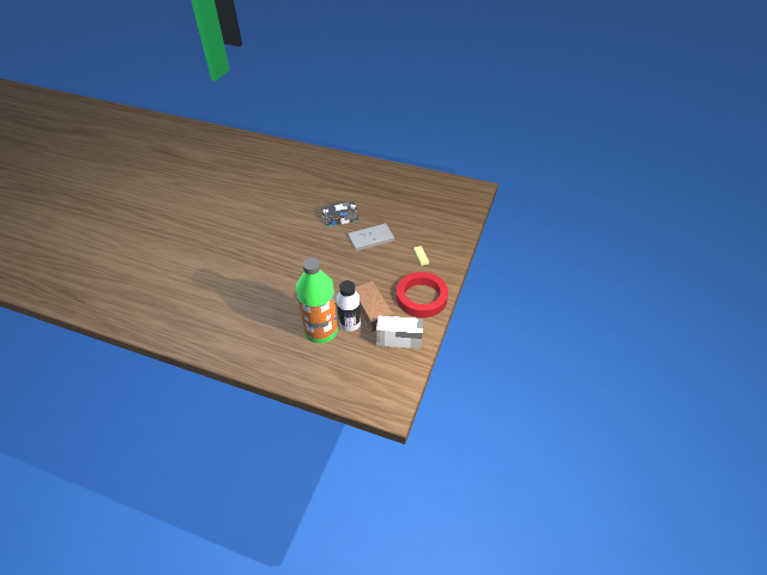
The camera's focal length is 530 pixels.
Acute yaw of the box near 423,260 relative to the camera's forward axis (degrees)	16
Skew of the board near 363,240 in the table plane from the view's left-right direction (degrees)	22
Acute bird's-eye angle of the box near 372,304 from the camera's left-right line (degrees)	65
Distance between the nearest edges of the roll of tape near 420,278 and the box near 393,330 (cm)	4
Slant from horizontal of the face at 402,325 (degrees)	2
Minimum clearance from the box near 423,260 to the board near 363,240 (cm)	6
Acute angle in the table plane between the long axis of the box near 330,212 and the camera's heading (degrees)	75
